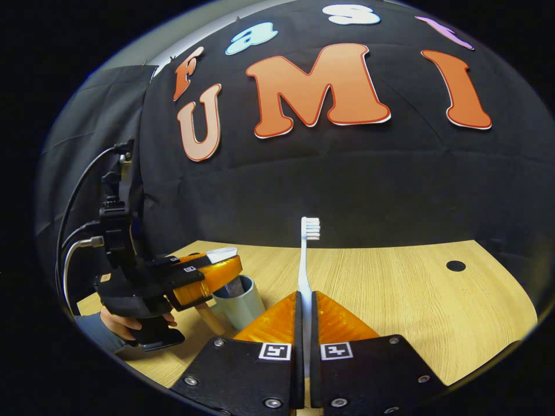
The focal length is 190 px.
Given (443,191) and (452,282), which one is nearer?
(452,282)

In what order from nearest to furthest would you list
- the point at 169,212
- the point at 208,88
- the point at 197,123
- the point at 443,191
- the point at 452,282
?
the point at 452,282, the point at 443,191, the point at 208,88, the point at 197,123, the point at 169,212

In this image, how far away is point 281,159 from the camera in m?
0.48

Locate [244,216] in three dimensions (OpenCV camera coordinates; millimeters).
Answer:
(-111, 34, 623)

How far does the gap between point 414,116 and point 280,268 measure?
52.4 centimetres

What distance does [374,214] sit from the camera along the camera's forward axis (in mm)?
422

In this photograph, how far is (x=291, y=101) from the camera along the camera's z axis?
1.300ft

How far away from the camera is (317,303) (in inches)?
4.27

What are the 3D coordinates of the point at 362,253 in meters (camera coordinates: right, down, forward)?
(0.223, 0.140, 0.446)

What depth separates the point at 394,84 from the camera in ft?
0.86

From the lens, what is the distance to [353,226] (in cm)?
46.3

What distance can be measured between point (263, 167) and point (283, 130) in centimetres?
13.3

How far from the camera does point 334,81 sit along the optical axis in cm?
32.4

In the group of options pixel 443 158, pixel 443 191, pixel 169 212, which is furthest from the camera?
pixel 169 212

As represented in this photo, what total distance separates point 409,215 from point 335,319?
0.42 m

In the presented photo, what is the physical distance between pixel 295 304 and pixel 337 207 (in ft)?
1.28

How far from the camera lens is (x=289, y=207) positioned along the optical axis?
530 millimetres

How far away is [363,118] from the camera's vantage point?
33.7cm

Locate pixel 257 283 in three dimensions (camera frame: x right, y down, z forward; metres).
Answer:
(-0.050, 0.193, 0.388)

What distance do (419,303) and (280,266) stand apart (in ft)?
1.12

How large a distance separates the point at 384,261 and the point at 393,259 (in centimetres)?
2.6

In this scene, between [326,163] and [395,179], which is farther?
[326,163]

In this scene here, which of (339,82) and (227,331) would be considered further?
(339,82)
